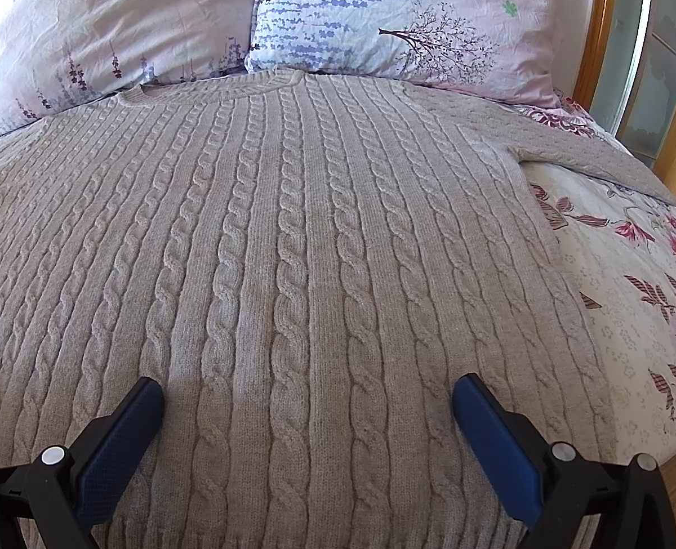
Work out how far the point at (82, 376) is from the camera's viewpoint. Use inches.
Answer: 3.9 in.
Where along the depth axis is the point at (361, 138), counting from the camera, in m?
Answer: 0.235 m.
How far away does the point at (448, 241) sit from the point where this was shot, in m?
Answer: 0.161 m.
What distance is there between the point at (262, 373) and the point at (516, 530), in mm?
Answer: 102 mm.
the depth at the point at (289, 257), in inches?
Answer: 5.8 in.
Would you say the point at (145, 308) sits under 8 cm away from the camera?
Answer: Nope.
